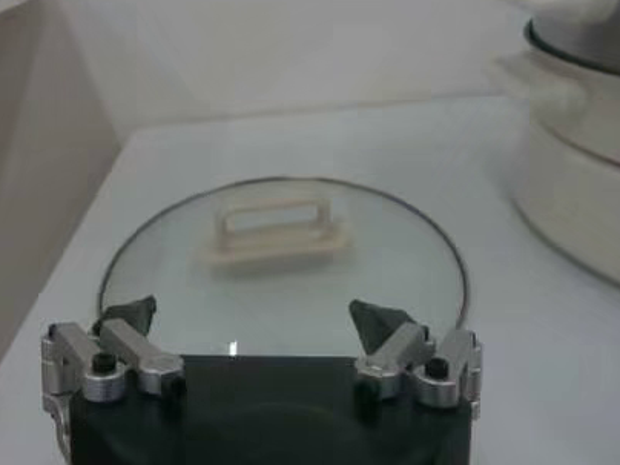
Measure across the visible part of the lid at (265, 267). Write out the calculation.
Real size ≈ 28.0 cm
Opposite edges: (109, 267), (462, 267)
Size in the image = 462 − 109 = 353 px
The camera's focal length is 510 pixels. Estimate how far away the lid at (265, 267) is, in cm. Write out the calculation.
Distance from the camera = focal length × real size ÷ size in the image = 510 × 28.0 ÷ 353 = 40.5 cm
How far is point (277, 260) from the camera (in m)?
0.408
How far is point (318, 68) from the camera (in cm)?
64.1
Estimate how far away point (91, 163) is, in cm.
72.8
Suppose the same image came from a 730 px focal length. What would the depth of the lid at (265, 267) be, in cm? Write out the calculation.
Distance from the camera = focal length × real size ÷ size in the image = 730 × 28.0 ÷ 353 = 57.9 cm
